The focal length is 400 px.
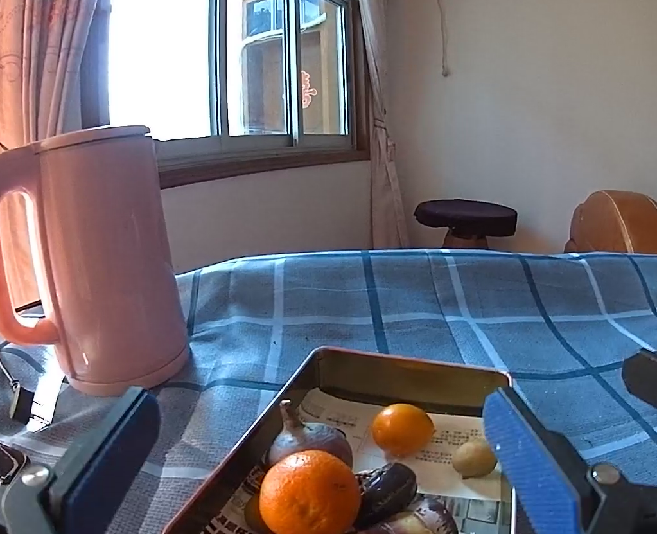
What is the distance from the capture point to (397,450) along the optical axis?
0.768 ft

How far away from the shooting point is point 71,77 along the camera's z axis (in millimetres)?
707

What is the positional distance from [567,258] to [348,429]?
40.2 centimetres

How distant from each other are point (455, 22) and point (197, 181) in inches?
81.04

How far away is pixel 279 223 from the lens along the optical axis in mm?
1737

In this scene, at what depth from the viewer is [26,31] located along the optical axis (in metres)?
0.57

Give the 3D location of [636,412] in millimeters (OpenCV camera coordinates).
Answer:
(268, 122, 245)

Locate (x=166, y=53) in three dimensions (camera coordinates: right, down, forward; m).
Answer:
(-0.566, -0.757, 1.154)

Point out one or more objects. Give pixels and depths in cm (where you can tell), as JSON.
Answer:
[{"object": "window", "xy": [227, 24]}, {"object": "kettle", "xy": [94, 256], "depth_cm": 28.0}]

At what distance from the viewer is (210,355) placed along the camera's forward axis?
37.2cm

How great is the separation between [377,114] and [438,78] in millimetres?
518

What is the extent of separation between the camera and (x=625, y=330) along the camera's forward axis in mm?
378

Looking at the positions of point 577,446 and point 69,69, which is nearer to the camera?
point 577,446

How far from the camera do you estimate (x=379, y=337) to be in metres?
0.39

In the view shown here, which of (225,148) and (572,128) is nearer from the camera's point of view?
(225,148)

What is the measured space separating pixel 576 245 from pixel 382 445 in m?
2.07

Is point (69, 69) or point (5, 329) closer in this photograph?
point (5, 329)

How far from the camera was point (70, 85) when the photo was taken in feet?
2.34
